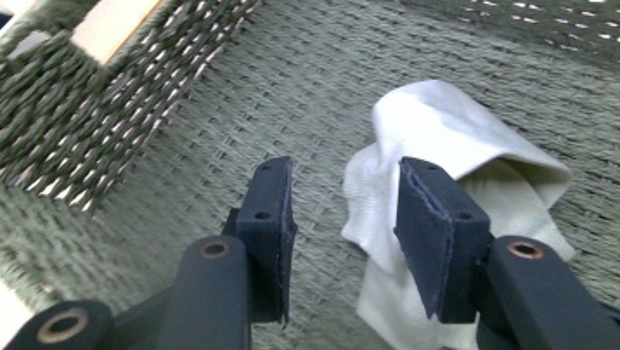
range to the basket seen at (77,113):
22 cm
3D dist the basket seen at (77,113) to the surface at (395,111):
18 cm
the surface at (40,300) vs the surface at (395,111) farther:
the surface at (395,111)
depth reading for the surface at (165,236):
24 cm
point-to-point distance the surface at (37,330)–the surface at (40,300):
8 cm
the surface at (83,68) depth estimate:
21 cm
